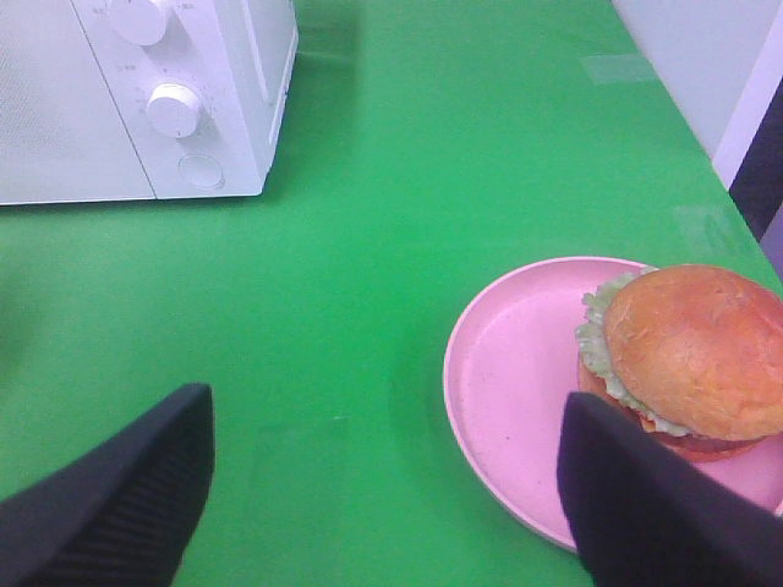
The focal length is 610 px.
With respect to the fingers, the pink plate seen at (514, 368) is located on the right.
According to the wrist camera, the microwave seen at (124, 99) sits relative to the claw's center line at 2.8 centimeters up.
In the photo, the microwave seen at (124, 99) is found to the left of the gripper.
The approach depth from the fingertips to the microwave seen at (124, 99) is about 36.8 centimeters.
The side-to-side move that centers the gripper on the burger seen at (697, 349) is 14.5 centimeters right.
